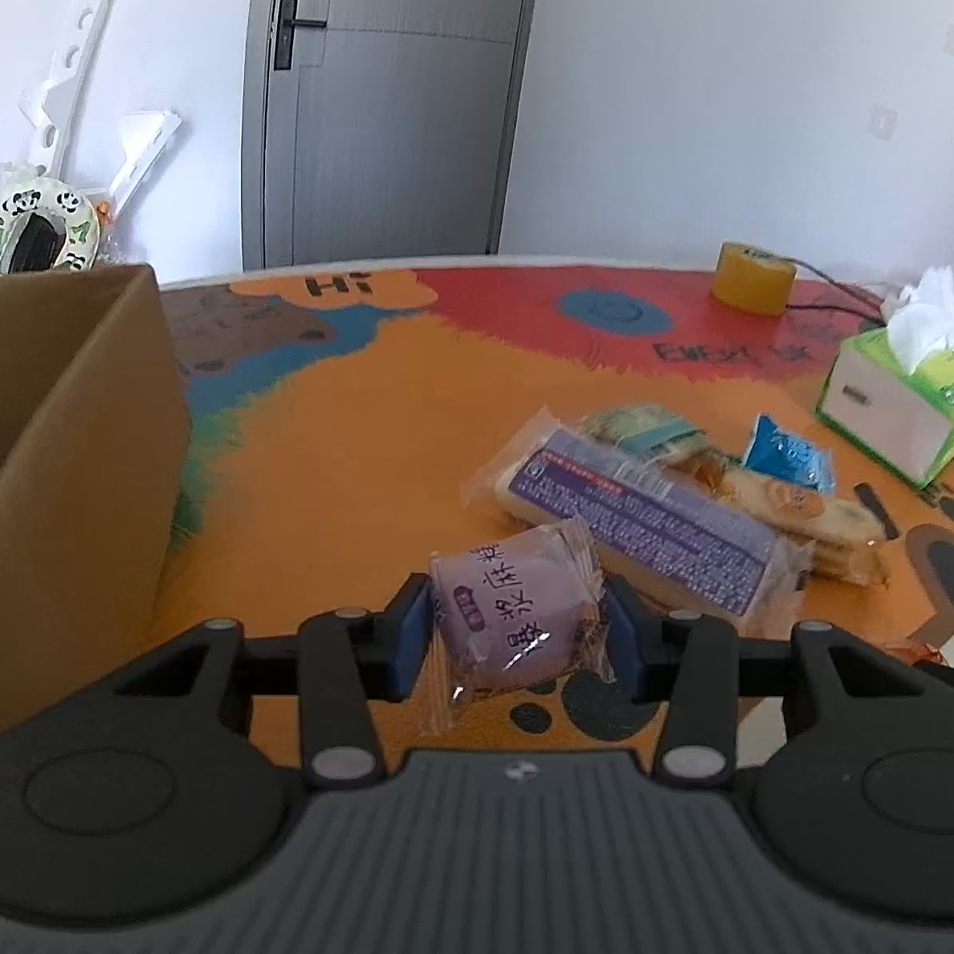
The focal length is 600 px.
Query: Which of these two is further from the camera: the tabletop located at (365,433), the box located at (44,457)? Format: JSON
Result: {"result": "tabletop"}
Query: open gripper how much for the purple cake located at (506,605) (metres)? Round it. Format: JSON
Result: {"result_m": 0.04}
